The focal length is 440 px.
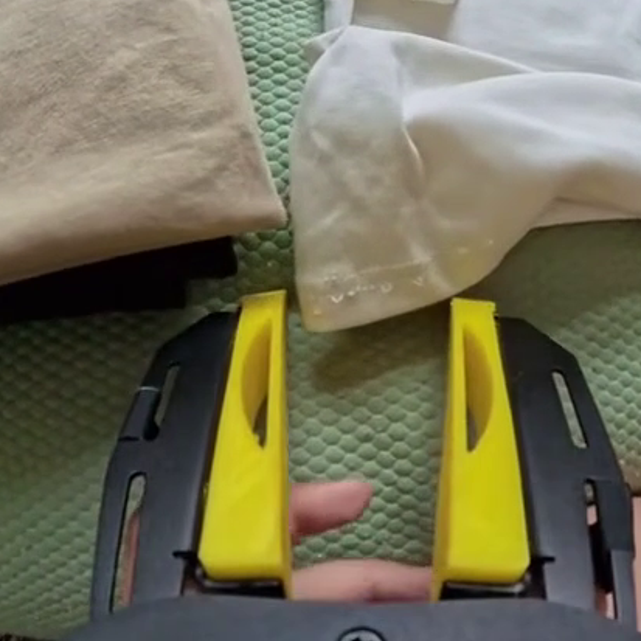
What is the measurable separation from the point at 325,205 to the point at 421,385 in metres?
0.079

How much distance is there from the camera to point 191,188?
0.131m

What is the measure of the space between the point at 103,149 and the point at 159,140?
0.018m

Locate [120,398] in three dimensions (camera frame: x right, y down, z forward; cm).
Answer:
(-8.2, 3.1, 16.7)

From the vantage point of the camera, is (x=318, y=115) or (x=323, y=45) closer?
(x=318, y=115)

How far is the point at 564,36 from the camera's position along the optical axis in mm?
205

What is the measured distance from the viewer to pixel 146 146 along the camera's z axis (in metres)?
0.126

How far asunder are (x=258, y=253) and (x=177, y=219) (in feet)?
0.163

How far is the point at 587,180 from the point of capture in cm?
15.1

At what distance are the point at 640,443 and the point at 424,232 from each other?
5.71 inches

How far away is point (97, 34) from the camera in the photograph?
12.2 cm

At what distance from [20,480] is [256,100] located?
0.650 feet

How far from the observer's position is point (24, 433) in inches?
6.25

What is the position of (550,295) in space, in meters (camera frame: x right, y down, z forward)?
(0.099, -0.011, 0.172)

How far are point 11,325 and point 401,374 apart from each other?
168 mm

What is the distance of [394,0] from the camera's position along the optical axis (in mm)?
193

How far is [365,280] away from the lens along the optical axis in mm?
155

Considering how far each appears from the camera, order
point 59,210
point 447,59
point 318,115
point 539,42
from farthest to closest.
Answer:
point 539,42 > point 447,59 > point 318,115 > point 59,210

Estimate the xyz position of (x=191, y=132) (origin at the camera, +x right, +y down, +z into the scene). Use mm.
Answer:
(-43, -60, 131)

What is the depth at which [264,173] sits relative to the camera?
14.6cm

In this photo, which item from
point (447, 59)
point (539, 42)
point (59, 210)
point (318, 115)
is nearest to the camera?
point (59, 210)

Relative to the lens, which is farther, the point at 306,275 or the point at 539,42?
the point at 539,42

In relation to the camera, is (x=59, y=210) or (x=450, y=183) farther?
(x=450, y=183)
